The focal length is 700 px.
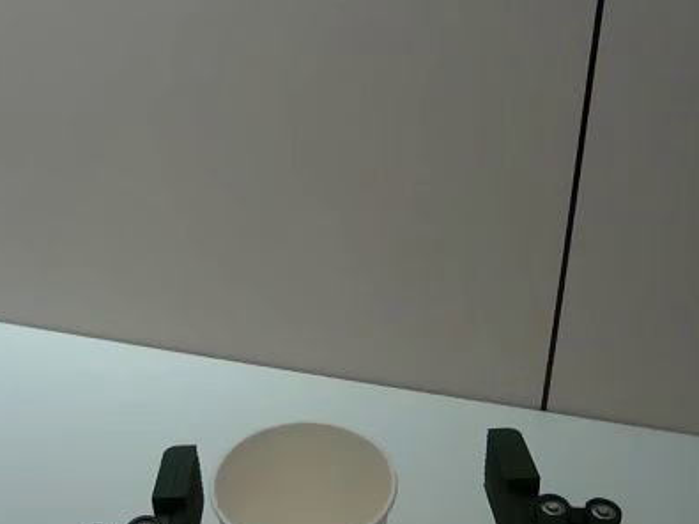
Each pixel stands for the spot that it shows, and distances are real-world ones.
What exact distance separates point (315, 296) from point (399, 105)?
178 mm

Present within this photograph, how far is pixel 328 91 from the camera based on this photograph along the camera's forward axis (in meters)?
0.513

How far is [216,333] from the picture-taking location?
63.6 centimetres

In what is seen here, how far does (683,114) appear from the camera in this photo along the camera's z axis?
45.3 centimetres

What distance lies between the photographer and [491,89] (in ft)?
1.577

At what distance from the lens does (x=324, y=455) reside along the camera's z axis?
367 mm

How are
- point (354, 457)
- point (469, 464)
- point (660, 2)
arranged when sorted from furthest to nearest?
point (469, 464) → point (660, 2) → point (354, 457)

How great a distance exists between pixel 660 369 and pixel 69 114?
1.699 ft

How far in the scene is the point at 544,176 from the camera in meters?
0.495

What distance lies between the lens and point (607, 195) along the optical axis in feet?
1.600

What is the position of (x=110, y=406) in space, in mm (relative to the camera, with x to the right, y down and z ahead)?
(-199, 120, 574)

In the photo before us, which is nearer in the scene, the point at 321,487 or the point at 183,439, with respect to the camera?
the point at 321,487

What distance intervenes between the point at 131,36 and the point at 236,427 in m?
0.320

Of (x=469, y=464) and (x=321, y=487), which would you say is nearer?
(x=321, y=487)

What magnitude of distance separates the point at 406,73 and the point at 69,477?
1.234 ft

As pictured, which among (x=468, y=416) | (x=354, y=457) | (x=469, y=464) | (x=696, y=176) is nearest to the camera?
(x=354, y=457)

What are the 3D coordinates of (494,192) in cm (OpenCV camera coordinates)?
(10.5, -5.1, 51.0)

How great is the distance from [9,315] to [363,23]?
470mm

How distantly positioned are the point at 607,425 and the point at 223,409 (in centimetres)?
30.9

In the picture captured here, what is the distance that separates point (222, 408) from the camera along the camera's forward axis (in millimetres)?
576

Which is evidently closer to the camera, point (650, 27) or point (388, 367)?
point (650, 27)

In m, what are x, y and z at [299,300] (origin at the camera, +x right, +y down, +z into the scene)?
(-0.043, 0.032, 0.596)

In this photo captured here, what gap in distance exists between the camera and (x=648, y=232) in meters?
0.490
